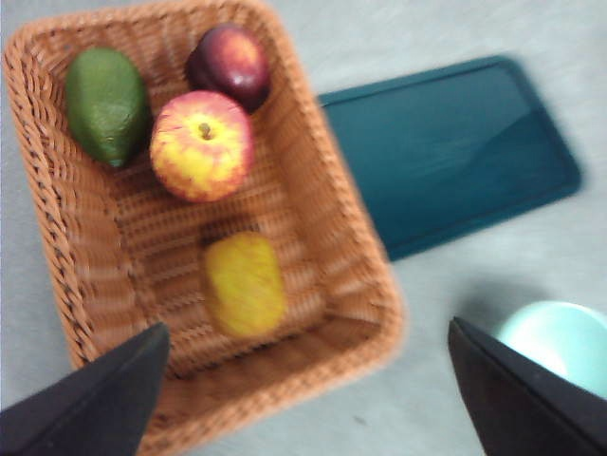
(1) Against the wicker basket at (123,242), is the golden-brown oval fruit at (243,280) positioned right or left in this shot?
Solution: right
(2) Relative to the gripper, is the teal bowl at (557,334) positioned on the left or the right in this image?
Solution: right
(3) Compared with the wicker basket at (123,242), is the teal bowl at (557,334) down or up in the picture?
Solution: down
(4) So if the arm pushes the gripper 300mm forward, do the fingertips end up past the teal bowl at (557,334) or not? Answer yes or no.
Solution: Yes.
